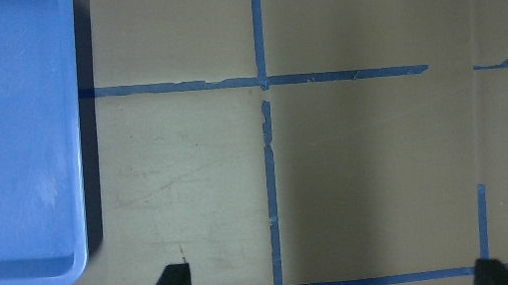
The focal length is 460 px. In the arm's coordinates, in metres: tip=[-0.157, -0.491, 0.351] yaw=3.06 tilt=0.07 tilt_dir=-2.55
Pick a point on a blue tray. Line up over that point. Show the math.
Blue tray: pixel (21, 114)
Spot straight below the gripper: (288, 136)
Error right in the picture ≈ -0.283 m
Error up in the picture ≈ 0.030 m
Picture right, in the arm's axes = (cos(yaw), sin(yaw)) = (cos(3.06), sin(3.06)) = (-0.997, 0.082)
Picture up, in the arm's axes = (-sin(yaw), cos(yaw)) = (-0.082, -0.997)
Move = error right × picture right + error up × picture up = -0.283 × (-0.997, 0.082) + 0.030 × (-0.082, -0.997) = (0.280, -0.053) m
Target = tip + move = (-0.157, -0.491) + (0.280, -0.053) = (0.123, -0.544) m
Length of the move = √(0.280² + (-0.053)²) = 0.285 m
Lined up before the move (within 0.02 m)? 0.285 ≥ 0.02, so no
